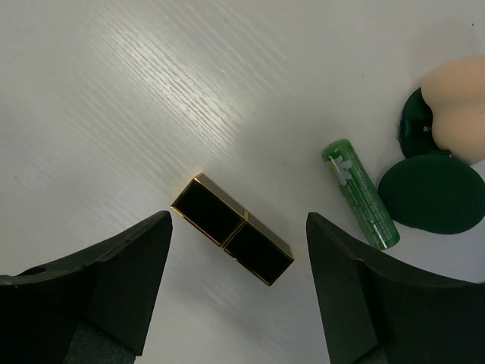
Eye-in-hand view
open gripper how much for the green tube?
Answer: roughly 0.016 metres
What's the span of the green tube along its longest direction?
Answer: I'd guess 0.068 metres.
